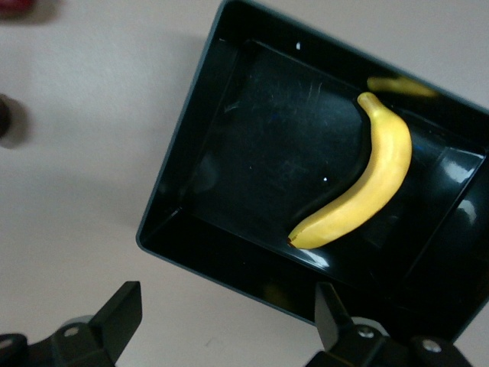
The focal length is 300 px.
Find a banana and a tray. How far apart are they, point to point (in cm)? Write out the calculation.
Banana: at (341, 215), depth ≈ 34.0 cm
Tray: at (270, 141), depth ≈ 36.6 cm
Offset in the image plane ≈ 11.9 cm
Depth offset = 36.6 - 34.0 = 2.6 cm
Straight-line distance = √(offset in the image plane² + depth offset²) = √(11.9² + 2.6²) = 12.2 cm
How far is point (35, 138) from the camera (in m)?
0.372
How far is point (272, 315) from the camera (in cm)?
41.3
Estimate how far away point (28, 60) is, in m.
0.353
